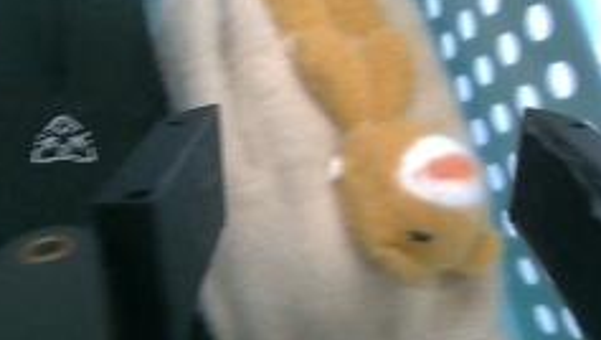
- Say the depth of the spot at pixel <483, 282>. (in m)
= 0.155
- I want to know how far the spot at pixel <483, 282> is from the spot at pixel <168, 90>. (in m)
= 0.112
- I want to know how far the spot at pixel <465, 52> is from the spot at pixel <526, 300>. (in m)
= 0.079
